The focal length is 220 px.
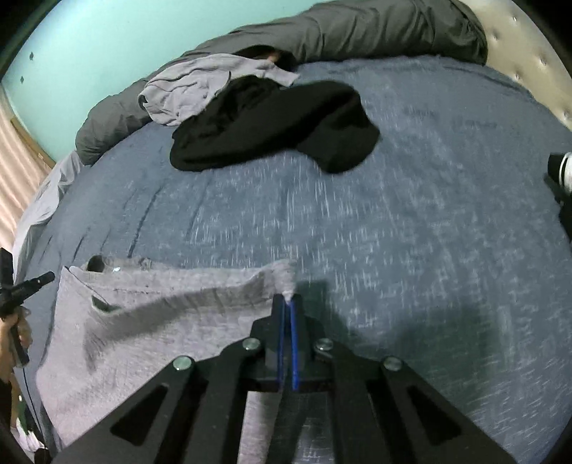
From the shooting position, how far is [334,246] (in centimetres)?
16.5

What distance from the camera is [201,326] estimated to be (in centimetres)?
15.1

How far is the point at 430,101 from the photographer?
241 mm

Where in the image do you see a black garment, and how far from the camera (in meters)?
(271, 125), 0.228 meters

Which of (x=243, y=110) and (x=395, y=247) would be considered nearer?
(x=395, y=247)

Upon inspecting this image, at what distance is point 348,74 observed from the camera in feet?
1.22

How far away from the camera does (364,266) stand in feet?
0.49

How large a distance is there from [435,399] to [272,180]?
228 mm

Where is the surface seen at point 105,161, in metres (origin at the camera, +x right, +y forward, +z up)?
(-0.700, 0.593, 0.325)

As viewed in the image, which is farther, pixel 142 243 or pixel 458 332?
pixel 142 243

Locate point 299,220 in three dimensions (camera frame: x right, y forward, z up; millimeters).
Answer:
(12, 188, 21)

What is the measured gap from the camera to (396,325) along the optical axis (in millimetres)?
120

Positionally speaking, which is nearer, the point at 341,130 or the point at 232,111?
the point at 341,130

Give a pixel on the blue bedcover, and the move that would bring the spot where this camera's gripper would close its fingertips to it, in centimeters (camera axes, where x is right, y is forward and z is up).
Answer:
(410, 213), offset (10.2, 2.8, 6.1)

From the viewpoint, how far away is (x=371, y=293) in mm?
137

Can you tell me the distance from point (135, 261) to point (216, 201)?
0.416 feet

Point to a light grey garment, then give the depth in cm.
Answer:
[189,89], 43.7 cm

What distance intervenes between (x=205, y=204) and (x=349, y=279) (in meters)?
0.18

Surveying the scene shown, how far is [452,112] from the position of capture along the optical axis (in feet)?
0.70

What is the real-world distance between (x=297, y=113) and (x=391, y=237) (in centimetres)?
16.5
